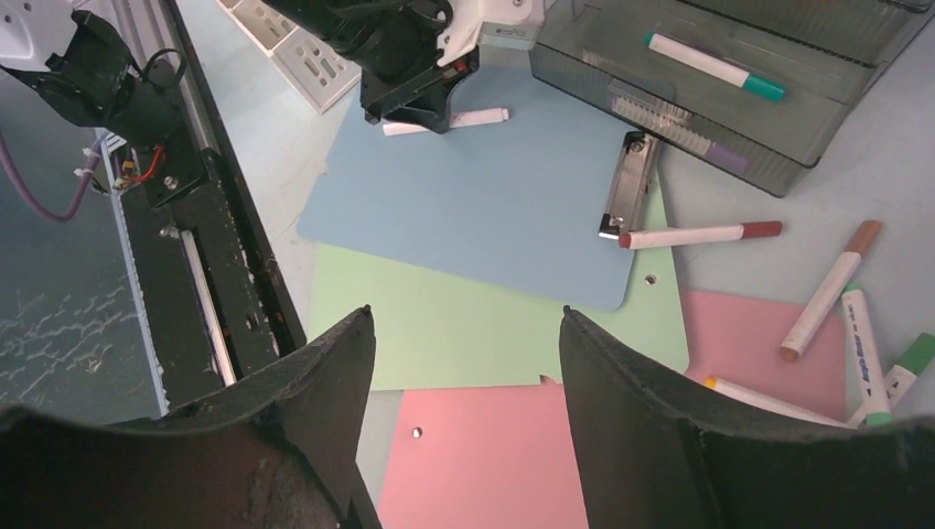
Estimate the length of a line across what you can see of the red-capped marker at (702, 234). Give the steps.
Actual span ≈ 12.4 cm
Endpoints: (619, 242), (782, 227)
Span in the image = √((782 - 619)² + (242 - 227)²) = 164 px
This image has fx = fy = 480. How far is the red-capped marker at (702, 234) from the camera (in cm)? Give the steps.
Depth = focal length · actual span / span in the image = 480 · 12.4 / 164 = 36.3 cm
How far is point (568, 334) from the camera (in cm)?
13.7
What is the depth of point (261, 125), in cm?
51.8
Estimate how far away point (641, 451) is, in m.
0.079
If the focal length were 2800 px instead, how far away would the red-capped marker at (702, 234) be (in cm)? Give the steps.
Depth = focal length · actual span / span in the image = 2800 · 12.4 / 164 = 211.7 cm
